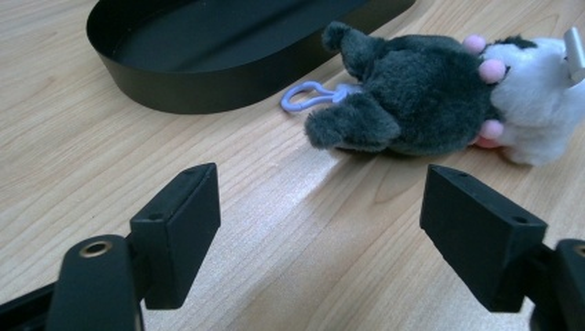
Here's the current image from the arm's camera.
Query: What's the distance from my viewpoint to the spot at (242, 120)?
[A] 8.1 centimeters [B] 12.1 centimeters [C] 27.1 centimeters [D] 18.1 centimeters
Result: D
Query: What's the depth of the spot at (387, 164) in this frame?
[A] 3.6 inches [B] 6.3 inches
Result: B
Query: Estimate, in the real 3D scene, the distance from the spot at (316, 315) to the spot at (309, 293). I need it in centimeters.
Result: 0.9 centimeters
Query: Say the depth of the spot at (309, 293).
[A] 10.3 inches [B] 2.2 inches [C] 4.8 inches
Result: C
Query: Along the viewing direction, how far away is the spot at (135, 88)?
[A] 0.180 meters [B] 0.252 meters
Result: A
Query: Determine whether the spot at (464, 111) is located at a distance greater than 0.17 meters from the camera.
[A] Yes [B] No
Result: B
